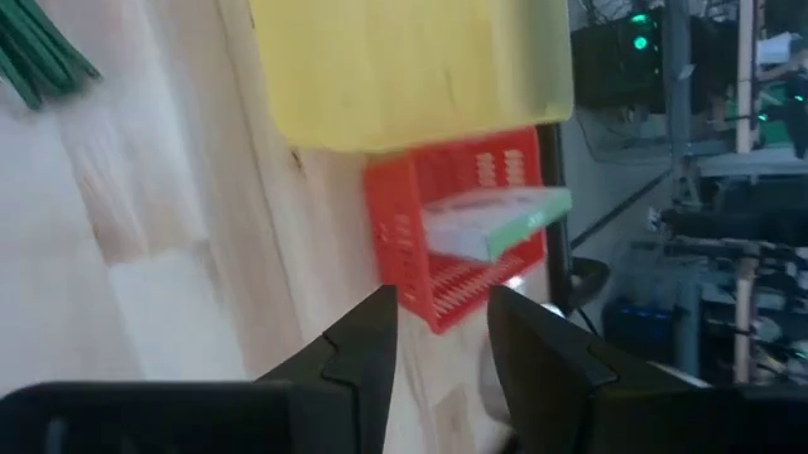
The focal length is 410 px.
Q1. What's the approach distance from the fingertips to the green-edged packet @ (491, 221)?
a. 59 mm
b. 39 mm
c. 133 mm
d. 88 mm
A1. c.

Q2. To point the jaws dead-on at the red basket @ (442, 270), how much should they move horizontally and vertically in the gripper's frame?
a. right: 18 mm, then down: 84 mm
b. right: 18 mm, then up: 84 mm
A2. a.

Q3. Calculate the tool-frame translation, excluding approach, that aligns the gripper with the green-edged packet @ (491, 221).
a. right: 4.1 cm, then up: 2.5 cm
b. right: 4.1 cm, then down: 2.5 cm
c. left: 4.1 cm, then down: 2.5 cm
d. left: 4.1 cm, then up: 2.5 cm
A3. b.

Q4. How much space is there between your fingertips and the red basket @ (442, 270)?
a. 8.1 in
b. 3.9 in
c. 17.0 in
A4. a.

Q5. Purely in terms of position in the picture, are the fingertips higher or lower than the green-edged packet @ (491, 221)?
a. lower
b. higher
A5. a.

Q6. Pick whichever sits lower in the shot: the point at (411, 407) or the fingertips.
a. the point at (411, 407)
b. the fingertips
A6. a.

